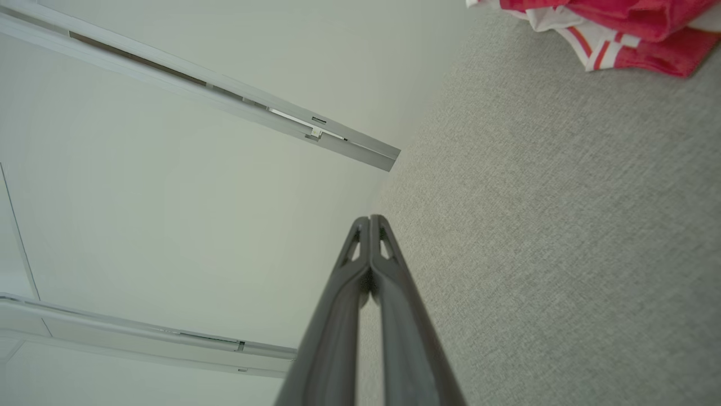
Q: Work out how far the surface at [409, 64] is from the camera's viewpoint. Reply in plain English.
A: From the viewpoint of this photo, the surface at [409, 64] is 64.0 centimetres away.
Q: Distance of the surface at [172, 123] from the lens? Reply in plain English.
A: The z-distance from the camera to the surface at [172, 123] is 69.3 centimetres.
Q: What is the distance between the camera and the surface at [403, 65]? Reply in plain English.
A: The distance from the camera to the surface at [403, 65] is 64.1 centimetres.
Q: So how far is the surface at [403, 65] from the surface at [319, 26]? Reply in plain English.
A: Straight-line distance, the surface at [403, 65] to the surface at [319, 26]: 20.3 centimetres.
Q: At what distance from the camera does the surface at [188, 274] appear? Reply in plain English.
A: The estimated depth of the surface at [188, 274] from the camera is 97.7 centimetres.
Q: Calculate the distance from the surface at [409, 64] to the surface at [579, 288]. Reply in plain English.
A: The surface at [409, 64] and the surface at [579, 288] sit about 61.8 centimetres from each other.
